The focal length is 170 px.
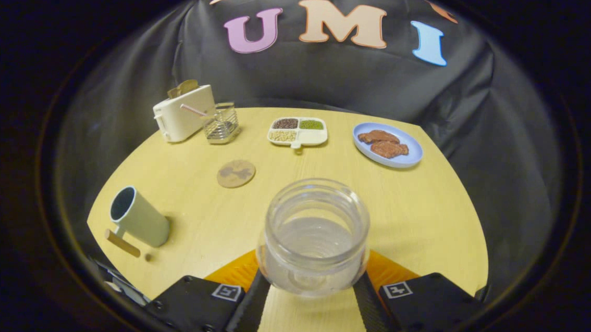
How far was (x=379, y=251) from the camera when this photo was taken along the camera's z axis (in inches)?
8.15

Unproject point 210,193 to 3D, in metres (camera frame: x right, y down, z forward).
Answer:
(-0.176, 0.060, 0.319)

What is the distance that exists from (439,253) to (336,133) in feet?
1.378

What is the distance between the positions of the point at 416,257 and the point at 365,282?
0.207 m

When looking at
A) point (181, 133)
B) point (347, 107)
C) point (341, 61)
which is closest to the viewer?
point (181, 133)

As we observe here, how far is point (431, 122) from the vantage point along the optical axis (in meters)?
0.555

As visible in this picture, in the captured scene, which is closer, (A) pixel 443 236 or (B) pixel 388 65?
(A) pixel 443 236

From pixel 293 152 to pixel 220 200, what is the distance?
0.203 m

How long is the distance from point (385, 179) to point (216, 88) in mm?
982

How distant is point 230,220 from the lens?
0.269 metres

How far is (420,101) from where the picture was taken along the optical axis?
516 mm

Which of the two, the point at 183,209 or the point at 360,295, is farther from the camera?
the point at 183,209

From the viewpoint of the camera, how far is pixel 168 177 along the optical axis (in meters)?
0.365

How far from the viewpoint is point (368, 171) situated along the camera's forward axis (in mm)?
343

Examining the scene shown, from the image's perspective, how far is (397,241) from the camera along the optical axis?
0.215 m

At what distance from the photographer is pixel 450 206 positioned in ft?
0.813

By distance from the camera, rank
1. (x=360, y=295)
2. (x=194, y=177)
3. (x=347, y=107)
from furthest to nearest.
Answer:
(x=347, y=107) > (x=194, y=177) > (x=360, y=295)

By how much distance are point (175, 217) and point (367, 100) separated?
2.561ft

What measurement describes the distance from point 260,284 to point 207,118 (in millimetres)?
432

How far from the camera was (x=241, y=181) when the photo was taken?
335 millimetres

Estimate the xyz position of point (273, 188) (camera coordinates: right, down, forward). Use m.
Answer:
(-0.042, 0.048, 0.318)

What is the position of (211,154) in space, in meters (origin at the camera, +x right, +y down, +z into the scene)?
(-0.227, -0.039, 0.422)

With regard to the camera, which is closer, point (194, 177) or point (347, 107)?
point (194, 177)
